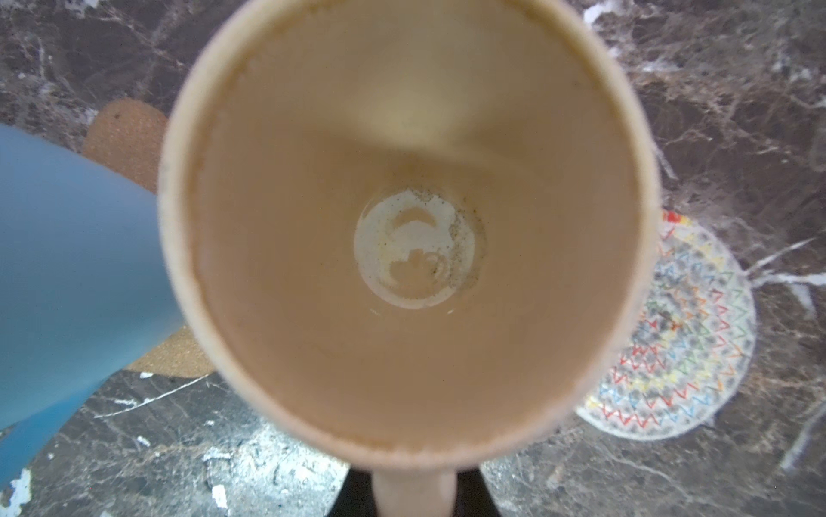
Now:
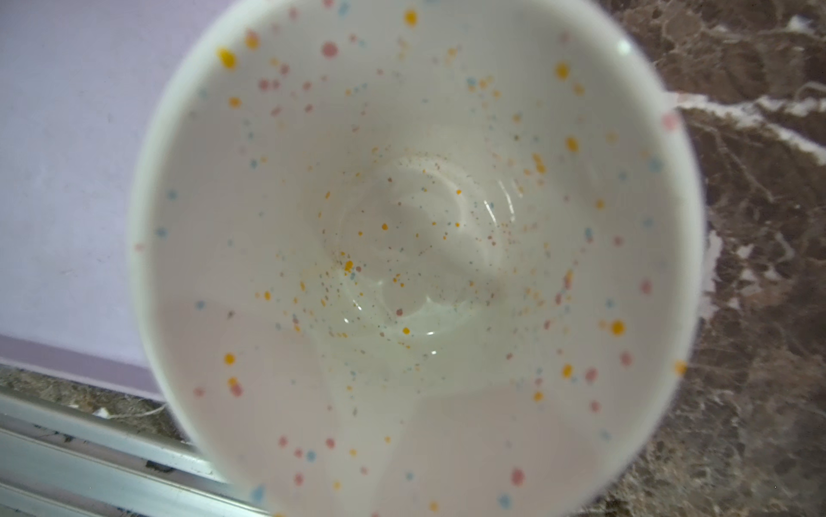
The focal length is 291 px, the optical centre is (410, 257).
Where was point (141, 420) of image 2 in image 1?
out of view
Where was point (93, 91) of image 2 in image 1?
out of view
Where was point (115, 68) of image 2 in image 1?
out of view
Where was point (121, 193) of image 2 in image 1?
out of view
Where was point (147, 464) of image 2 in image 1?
out of view
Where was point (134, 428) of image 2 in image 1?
out of view
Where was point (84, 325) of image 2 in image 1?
out of view
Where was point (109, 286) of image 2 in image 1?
out of view
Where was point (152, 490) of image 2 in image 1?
out of view
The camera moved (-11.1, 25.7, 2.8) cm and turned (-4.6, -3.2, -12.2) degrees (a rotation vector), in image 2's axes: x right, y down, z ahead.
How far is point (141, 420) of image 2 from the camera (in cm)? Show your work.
Same point in image 1: out of view, so can't triangulate
Depth ~ 15.6 cm
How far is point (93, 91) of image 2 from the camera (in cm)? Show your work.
Same point in image 1: out of view, so can't triangulate
Depth ~ 14.1 cm
